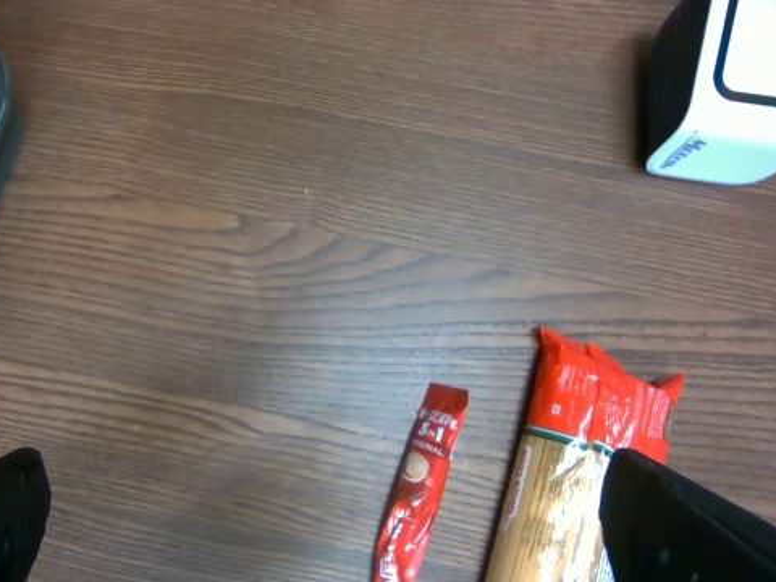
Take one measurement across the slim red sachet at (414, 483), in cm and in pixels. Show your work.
Real span ≈ 2.6 cm
Edge pixels: (398, 478), (441, 492)
Span in pixels = √((441 - 398)² + (492 - 478)²) = 45 px
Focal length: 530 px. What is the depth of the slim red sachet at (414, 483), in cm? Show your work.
Distance = focal length · real span / span in pixels = 530 · 2.6 / 45 = 30.6 cm
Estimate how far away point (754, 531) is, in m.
0.064
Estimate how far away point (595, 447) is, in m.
0.306
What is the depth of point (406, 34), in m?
0.395
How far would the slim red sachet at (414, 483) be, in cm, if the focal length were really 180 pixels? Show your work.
Distance = focal length · real span / span in pixels = 180 · 2.6 / 45 = 10.4 cm
